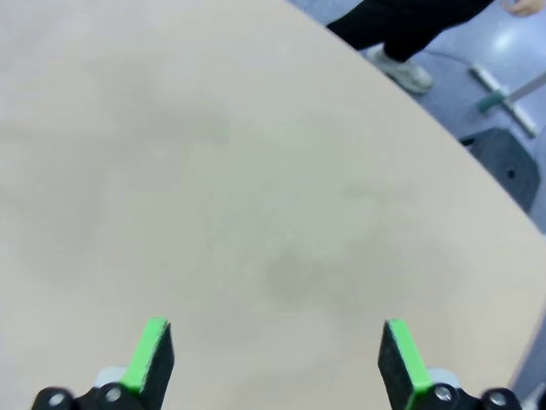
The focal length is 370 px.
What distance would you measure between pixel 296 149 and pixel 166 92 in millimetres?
151

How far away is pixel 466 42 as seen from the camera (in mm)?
1657

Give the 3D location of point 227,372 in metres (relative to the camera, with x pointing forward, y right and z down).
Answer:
(0.332, -0.045, 0.161)

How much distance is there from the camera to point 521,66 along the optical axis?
68.14 inches

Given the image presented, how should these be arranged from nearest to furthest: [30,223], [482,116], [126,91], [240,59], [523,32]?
[30,223]
[126,91]
[240,59]
[482,116]
[523,32]

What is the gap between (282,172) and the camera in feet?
1.243

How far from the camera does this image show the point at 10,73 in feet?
1.126

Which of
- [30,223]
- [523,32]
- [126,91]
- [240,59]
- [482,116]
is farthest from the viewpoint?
[523,32]

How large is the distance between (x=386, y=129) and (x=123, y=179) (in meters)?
0.294

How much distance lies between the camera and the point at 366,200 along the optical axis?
391mm

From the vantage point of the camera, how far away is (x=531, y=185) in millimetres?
1024

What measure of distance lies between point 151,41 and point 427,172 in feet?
1.155

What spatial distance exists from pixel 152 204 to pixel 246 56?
0.194 m

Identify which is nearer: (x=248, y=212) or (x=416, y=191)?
(x=248, y=212)

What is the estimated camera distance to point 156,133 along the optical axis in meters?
0.362

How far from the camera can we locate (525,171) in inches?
40.51

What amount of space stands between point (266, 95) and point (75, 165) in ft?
0.701

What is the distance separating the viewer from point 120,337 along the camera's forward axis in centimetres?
32.0

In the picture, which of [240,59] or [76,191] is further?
[240,59]

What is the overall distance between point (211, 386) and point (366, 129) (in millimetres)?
319

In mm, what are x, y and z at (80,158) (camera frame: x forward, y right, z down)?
(344, -196, -49)

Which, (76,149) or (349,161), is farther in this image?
(349,161)

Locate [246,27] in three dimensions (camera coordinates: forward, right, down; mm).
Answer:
(405, -32, -209)
